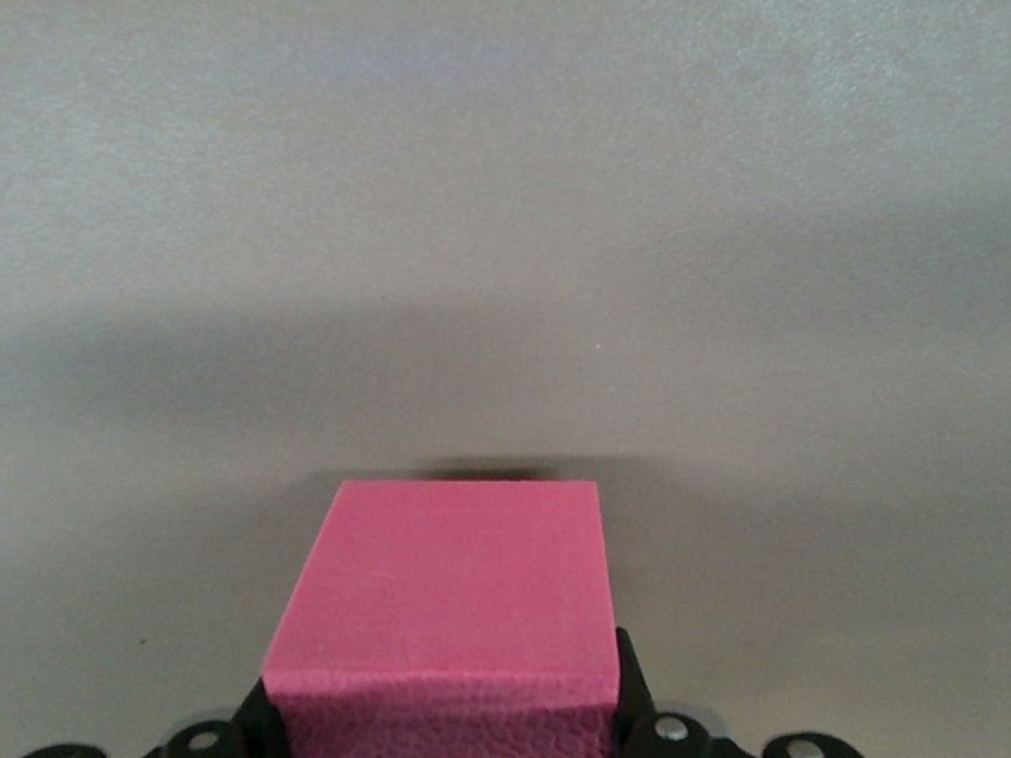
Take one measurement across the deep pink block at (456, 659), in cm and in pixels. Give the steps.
Real size ≈ 5.8 cm
Endpoints: (266, 659), (615, 659)
Size in the image = 615 - 266 = 349 px
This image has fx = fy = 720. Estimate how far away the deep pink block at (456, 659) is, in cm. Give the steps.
Depth = focal length · real size / size in the image = 720 · 5.8 / 349 = 12.0 cm
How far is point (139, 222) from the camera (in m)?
0.183
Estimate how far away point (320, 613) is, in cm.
12.6
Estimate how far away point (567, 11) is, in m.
0.165
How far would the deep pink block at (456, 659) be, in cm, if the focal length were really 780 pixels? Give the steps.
Depth = focal length · real size / size in the image = 780 · 5.8 / 349 = 13.0 cm
